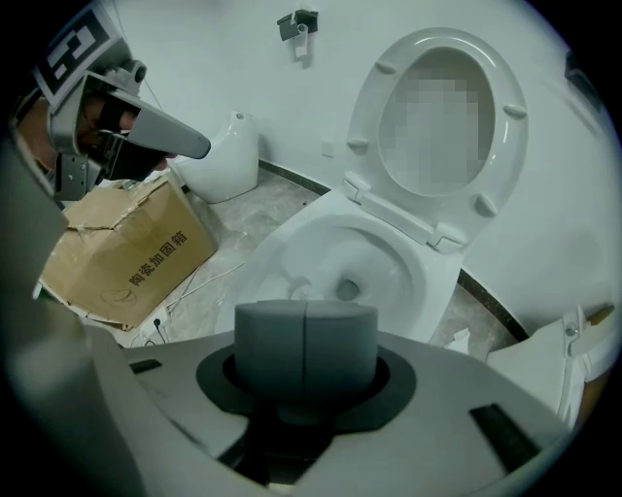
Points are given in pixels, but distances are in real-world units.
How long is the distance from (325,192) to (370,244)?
0.691m

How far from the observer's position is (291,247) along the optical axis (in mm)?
305

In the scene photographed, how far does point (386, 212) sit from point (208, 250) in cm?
82.0

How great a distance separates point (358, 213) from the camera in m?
0.337

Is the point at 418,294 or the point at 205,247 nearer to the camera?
the point at 418,294

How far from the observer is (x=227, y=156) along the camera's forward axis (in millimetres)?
796

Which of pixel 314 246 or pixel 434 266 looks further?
pixel 314 246

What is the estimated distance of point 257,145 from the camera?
0.903 metres

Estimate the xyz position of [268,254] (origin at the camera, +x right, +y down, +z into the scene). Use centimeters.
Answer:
(-7.7, 1.2, 26.7)

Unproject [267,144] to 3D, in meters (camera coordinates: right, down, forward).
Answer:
(-0.360, -0.899, 1.074)

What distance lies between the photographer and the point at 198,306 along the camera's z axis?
56.7cm

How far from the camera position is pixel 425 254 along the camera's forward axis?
26.0 cm

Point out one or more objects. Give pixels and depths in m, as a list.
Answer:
- grey handle (305, 345): 0.057 m

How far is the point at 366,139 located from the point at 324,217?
20.2 cm

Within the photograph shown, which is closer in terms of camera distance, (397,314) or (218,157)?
(397,314)

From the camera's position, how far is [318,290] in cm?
42.1

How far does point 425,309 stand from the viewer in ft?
0.642

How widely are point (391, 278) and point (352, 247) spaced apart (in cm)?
14.1
